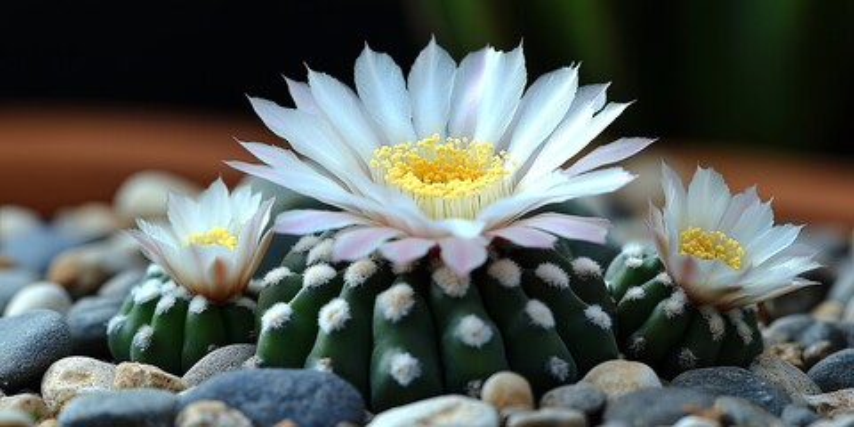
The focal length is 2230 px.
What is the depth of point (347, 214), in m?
0.401
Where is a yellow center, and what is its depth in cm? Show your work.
Position in the image: (445, 175)
Edges: (370, 164), (509, 182)
Span in pixels = √((509 − 370)² + (182 − 164)²) = 140 px
True span ≈ 2.6 cm
Depth = focal length × true span ÷ span in pixels = 2230 × 2.6 ÷ 140 = 41.4 cm
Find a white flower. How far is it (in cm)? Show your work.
Position in the image: (440, 155)
Edges: (230, 162), (650, 141)
Span in pixels = √((650 − 230)² + (162 − 141)²) = 421 px
True span ≈ 7.9 cm
Depth = focal length × true span ÷ span in pixels = 2230 × 7.9 ÷ 421 = 41.8 cm
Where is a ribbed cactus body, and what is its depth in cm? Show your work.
Position in the image: (435, 322)
Edges: (260, 322), (609, 322)
Span in pixels = 609 − 260 = 349 px
True span ≈ 6.2 cm
Depth = focal length × true span ÷ span in pixels = 2230 × 6.2 ÷ 349 = 39.6 cm
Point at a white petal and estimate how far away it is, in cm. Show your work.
Position in the image: (431, 89)
Edges: (427, 136), (435, 40)
Span in pixels = √((435 − 427)² + (136 − 40)²) = 96 px
True span ≈ 1.9 cm
Depth = focal length × true span ÷ span in pixels = 2230 × 1.9 ÷ 96 = 44.1 cm
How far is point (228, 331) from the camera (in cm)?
42.7
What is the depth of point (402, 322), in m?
0.390
